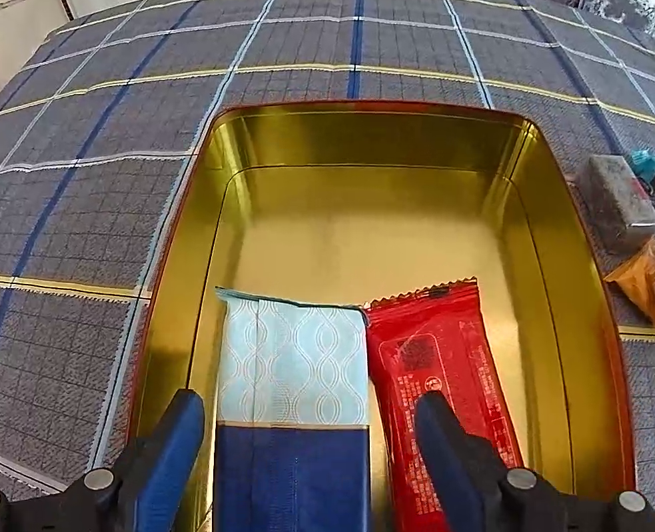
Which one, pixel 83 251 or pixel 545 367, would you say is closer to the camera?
pixel 545 367

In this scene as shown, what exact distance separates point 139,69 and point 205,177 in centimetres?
24.9

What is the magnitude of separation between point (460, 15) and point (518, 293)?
352 mm

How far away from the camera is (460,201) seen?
8.93 inches

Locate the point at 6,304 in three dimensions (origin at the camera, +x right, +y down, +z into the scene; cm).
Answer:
(-20.3, 2.1, 20.2)

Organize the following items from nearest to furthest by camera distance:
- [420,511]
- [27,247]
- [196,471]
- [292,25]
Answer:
[420,511]
[196,471]
[27,247]
[292,25]

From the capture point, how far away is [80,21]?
0.477 metres

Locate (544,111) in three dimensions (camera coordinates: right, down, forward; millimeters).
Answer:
(175, -126, 280)

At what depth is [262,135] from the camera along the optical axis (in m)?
0.219

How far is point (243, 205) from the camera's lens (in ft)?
0.750

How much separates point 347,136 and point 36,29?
92.6 cm

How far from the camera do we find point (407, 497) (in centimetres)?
13.5

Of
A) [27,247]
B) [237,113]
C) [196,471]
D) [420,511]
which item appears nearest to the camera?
[420,511]

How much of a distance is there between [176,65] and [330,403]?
34.1 cm

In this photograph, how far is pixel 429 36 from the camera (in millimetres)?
346

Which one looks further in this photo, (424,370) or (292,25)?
(292,25)

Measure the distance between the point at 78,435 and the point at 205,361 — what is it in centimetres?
7.7

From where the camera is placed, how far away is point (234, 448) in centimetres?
12.3

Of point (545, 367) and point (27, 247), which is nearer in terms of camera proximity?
point (545, 367)

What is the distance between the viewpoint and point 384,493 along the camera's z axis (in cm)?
14.7

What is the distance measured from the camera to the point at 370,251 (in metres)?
0.211

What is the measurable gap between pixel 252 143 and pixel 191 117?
0.313 ft

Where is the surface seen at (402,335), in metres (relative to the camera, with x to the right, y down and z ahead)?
(0.031, 0.028, 0.165)
